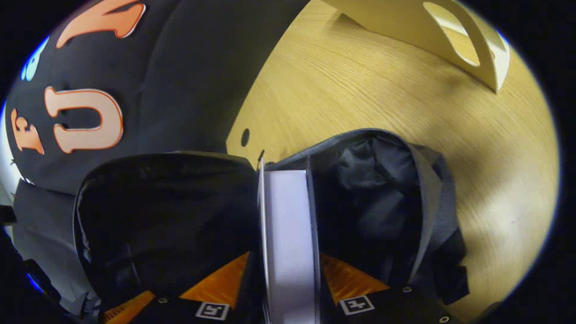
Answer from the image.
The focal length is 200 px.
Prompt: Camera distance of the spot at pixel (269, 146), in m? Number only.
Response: 0.414

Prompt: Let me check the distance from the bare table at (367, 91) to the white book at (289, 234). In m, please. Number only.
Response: 0.209

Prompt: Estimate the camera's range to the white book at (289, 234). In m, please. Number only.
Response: 0.106

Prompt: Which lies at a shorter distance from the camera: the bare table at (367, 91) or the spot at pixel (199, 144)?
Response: bare table at (367, 91)

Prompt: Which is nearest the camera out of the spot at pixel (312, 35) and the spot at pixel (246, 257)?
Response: spot at pixel (246, 257)

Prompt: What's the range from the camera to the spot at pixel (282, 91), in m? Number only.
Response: 0.392

